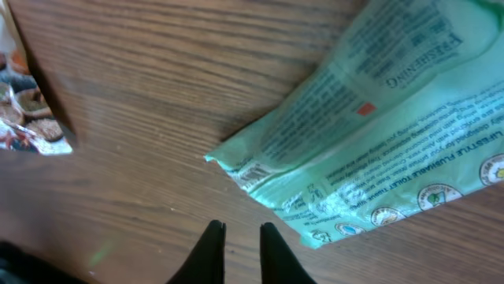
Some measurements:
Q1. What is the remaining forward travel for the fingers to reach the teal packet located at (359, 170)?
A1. 0.5 in

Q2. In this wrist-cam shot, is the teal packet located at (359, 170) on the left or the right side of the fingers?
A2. Right

